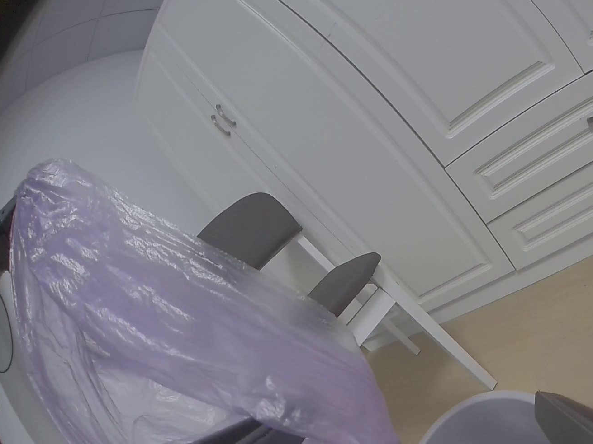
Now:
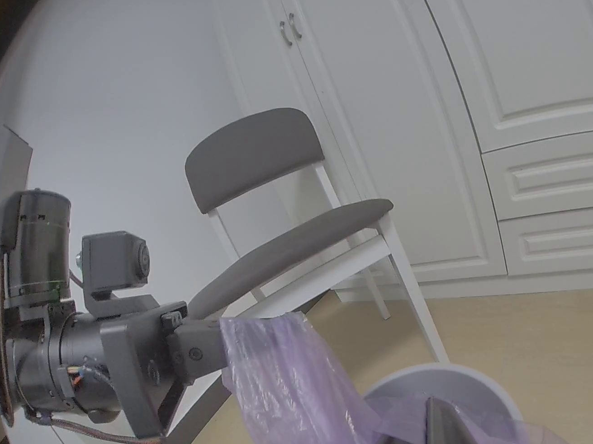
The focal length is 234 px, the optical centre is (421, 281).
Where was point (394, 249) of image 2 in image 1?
[397, 296]
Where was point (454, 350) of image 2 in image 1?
[491, 363]
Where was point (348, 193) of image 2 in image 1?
[336, 251]
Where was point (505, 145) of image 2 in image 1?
[464, 151]
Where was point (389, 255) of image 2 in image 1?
[395, 304]
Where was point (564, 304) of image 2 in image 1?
[581, 276]
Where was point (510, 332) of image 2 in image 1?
[539, 325]
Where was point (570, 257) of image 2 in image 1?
[569, 230]
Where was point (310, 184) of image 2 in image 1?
[299, 256]
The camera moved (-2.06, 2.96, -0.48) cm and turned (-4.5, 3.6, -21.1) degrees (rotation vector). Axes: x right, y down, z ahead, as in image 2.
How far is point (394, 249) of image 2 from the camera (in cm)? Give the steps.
Match in image 1: (397, 296)
Lens distortion: small
Without the rotation = (397, 296) rotated by (4.5, -3.6, 21.1) degrees = (382, 266)
Disparity in y = 266 - 249 = 17 px
Pixels from centre = 266 - 281 = -15 px
Depth = (focal length · move down - pixels from centre · move ahead) / disparity = (234 · 2.96 - (-15) · (-0.48)) / 17 = (692.64 - 7.2) / 17 = 685.44 / 17 = 40.3 cm
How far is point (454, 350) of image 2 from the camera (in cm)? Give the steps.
Match in image 1: (491, 363)
Lens distortion: small
Without the rotation = (491, 363) rotated by (4.5, -3.6, 21.1) degrees = (445, 358)
Disparity in x = 445 - 454 = -9 px, too small to triangulate
Estimated depth ≈ 63.4 cm
